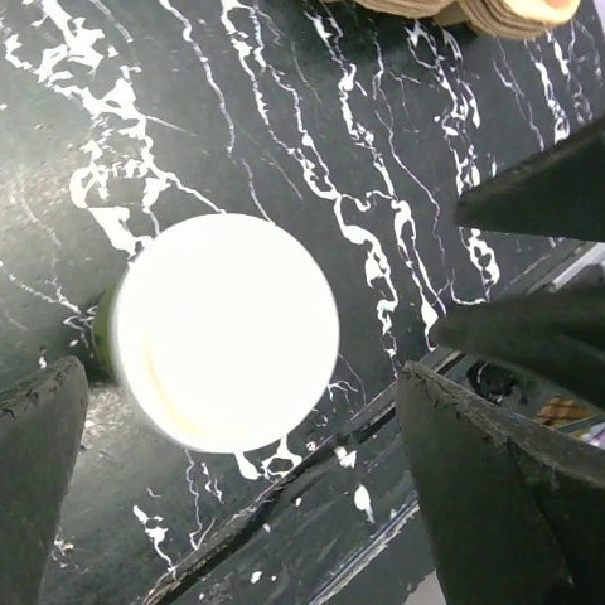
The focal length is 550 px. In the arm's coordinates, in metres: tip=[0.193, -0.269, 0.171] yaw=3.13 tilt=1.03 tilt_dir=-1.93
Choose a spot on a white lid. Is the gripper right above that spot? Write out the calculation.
White lid: pixel (223, 320)
Going straight down, the gripper lands at: (185, 366)
Offset right in the image ~ 0.016 m
Offset up in the image ~ 0.015 m
Image right, in the arm's axes = (cos(yaw), sin(yaw)) = (cos(3.13), sin(3.13)) = (-1.000, 0.012)
Image up, in the arm's axes = (-sin(yaw), cos(yaw)) = (-0.012, -1.000)
Move = offset right * image right + offset up * image up = 0.016 * (-1.000, 0.012) + 0.015 * (-0.012, -1.000) = (-0.016, -0.015) m
Target = tip + move = (0.193, -0.269) + (-0.016, -0.015) = (0.177, -0.284) m
Length of the move = sqrt((-0.016)**2 + (-0.015)**2) = 0.022 m
Lined up (within 0.02 m)? 0.022 >= 0.02, so no
